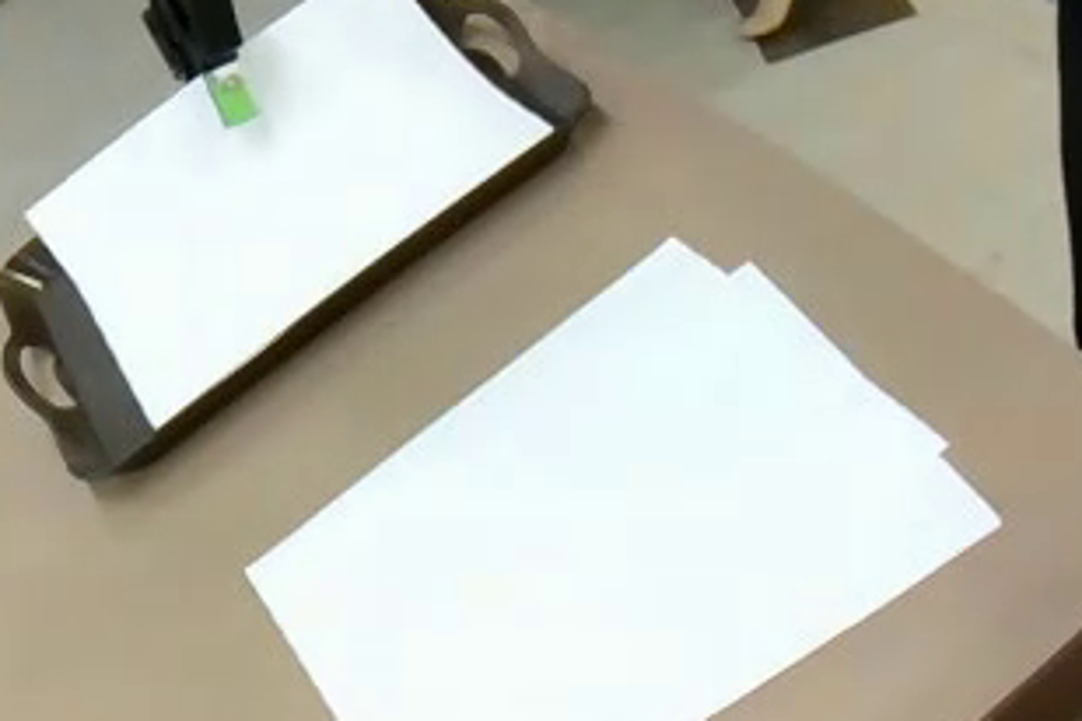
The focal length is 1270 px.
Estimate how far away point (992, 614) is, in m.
0.491
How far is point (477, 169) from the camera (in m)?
0.776
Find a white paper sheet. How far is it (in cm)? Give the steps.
Pixel: (197, 232)
Edges: (97, 315), (451, 46)
Span in pixels = sqrt((451 - 97)^2 + (315 - 46)^2) = 445 px
True span ≈ 31.4 cm
Distance = focal length * true span / span in pixels = 1270 * 31.4 / 445 = 89.6 cm
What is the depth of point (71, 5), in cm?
363.8
